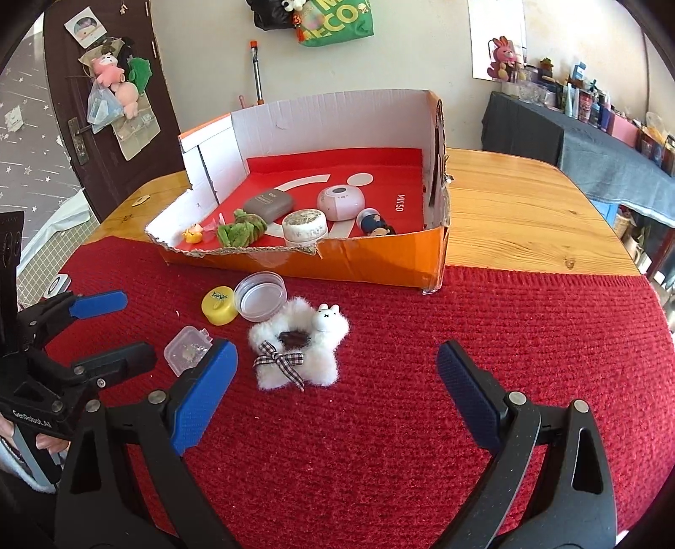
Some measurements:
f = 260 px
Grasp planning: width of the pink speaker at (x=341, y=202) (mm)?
Approx. 43 mm
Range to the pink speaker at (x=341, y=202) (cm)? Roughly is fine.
Approx. 23 cm
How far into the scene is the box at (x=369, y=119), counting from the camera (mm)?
Approx. 279 mm
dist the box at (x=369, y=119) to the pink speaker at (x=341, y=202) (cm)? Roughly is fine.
Approx. 14 cm
